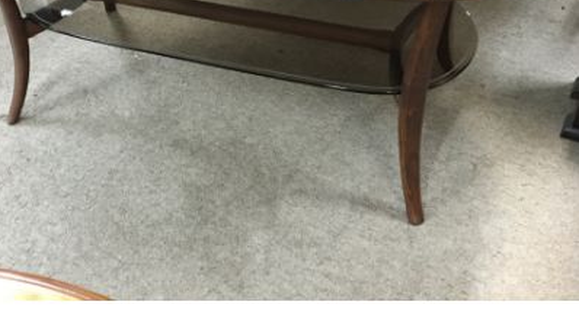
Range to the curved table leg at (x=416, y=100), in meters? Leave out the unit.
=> 1.541
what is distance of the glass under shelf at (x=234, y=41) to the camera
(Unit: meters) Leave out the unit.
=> 1.865
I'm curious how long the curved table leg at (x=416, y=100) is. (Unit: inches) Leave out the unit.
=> 13.7
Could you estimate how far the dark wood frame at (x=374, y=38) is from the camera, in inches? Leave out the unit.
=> 68.5
